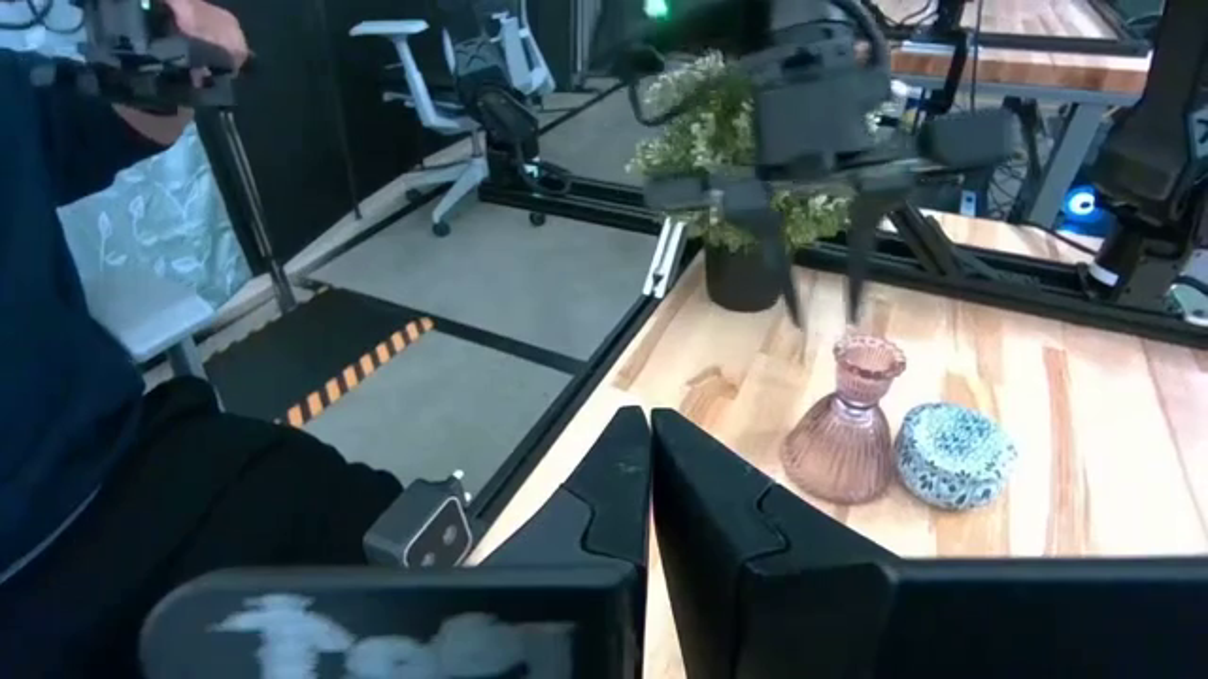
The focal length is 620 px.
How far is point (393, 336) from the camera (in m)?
1.919
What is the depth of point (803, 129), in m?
0.307
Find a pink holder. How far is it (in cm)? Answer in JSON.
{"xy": [842, 423], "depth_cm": 37.4}
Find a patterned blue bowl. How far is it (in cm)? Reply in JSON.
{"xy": [954, 455], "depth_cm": 34.6}
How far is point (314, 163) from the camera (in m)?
2.281
